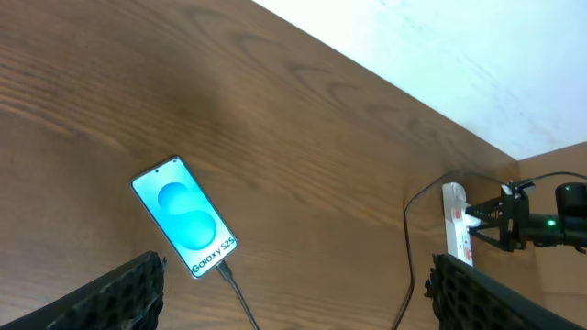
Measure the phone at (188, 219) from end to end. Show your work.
True size ≈ 14.6 cm
Edges: (153, 168), (218, 262)
Apparent size = sqrt((218 - 153)^2 + (262 - 168)^2) = 114 px
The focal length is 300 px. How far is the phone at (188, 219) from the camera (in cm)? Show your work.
Depth = focal length * true size / apparent size = 300 * 14.6 / 114 = 38.4 cm
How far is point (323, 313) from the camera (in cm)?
45.3
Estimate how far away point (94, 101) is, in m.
0.365
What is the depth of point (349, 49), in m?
0.638
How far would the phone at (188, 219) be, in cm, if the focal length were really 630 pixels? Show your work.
Depth = focal length * true size / apparent size = 630 * 14.6 / 114 = 80.7 cm
